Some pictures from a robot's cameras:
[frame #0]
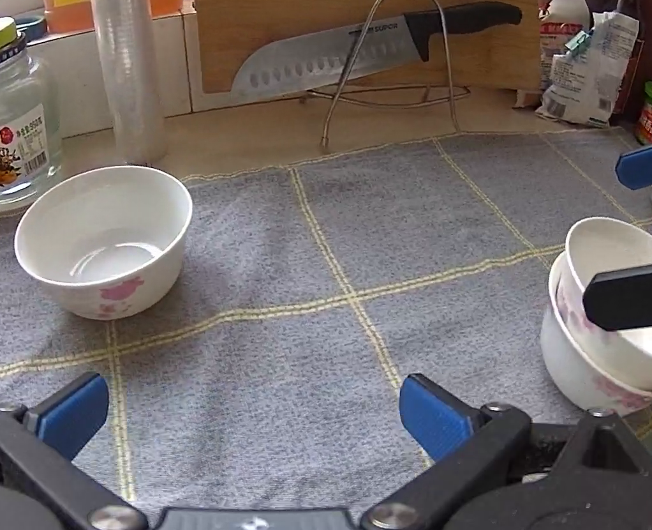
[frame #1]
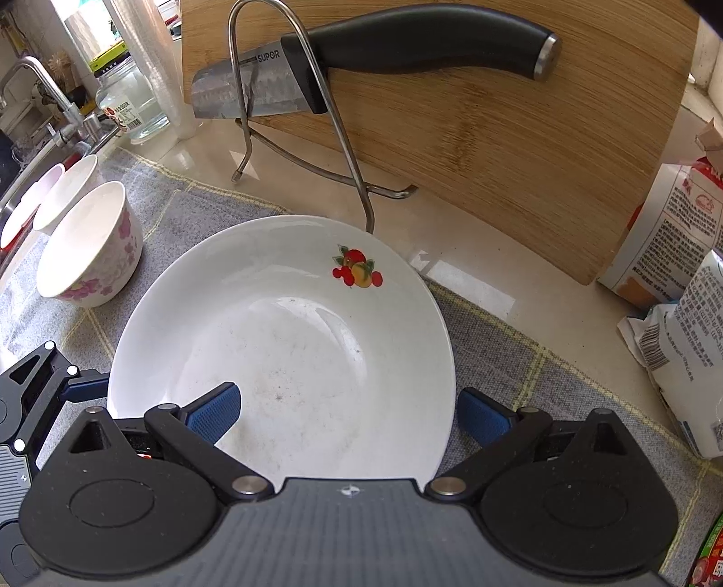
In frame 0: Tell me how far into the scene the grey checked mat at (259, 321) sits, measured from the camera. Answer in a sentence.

The depth at the grey checked mat at (259, 321) is 275 mm.

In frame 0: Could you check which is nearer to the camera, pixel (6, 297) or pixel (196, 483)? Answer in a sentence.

Of pixel (6, 297) and pixel (196, 483), the one in front from the camera's view is pixel (196, 483).

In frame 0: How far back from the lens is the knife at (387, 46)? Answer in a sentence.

Along the camera's viewing axis, the knife at (387, 46) is 395 mm out.

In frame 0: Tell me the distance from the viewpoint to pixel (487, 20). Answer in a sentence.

Seen from the camera, pixel (487, 20) lies at a depth of 397 mm.

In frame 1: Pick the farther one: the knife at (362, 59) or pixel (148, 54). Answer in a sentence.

Between the knife at (362, 59) and pixel (148, 54), the more distant from the lens is pixel (148, 54).

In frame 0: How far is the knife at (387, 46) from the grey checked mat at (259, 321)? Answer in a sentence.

The real-world distance between the knife at (387, 46) and the grey checked mat at (259, 321) is approximately 274 mm.

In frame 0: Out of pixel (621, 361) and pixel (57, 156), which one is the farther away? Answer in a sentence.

Seen from the camera, of pixel (621, 361) and pixel (57, 156) the further one is pixel (57, 156).

